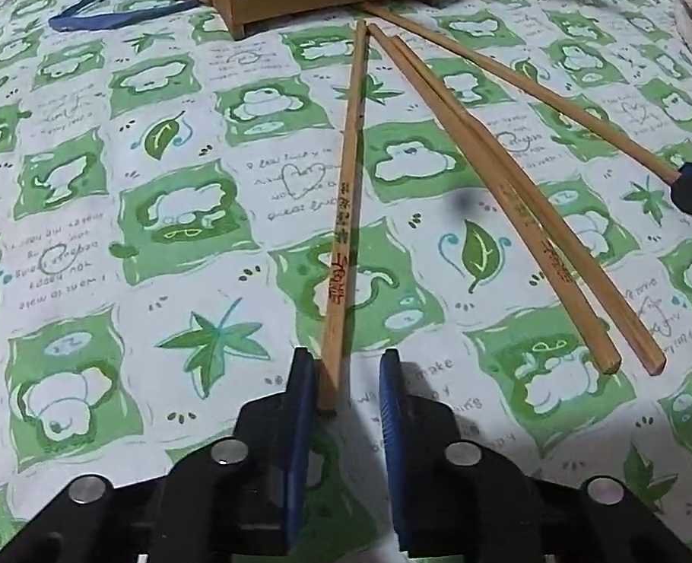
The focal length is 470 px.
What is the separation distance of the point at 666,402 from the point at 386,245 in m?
0.11

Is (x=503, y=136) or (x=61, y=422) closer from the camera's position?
(x=61, y=422)

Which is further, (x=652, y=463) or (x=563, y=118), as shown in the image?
(x=563, y=118)

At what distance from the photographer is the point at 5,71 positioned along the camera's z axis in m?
0.21

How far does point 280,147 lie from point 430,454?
134 mm

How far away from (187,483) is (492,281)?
0.375 feet

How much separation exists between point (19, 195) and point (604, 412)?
229mm

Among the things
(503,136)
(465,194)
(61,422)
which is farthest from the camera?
(503,136)

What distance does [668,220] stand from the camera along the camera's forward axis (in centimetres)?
17.0

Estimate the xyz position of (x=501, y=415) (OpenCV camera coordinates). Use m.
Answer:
(0.044, 0.038, 0.124)

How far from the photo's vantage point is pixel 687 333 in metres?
0.14

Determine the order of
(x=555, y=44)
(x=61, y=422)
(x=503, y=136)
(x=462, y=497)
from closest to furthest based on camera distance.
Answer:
(x=462, y=497) → (x=61, y=422) → (x=503, y=136) → (x=555, y=44)

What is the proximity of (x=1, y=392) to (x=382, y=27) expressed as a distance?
0.25 m

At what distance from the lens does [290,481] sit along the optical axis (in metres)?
0.07

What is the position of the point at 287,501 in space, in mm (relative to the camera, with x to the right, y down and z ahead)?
(-9, 35, 69)

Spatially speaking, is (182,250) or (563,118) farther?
(563,118)

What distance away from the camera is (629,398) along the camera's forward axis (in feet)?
0.42

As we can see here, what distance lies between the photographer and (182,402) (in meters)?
0.12

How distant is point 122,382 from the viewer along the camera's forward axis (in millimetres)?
122

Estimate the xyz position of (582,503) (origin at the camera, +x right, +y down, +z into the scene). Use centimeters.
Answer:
(3.9, 3.7, 6.4)

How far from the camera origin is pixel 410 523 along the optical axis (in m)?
0.07

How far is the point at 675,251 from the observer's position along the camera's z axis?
16.0 centimetres

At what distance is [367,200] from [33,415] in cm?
13.3
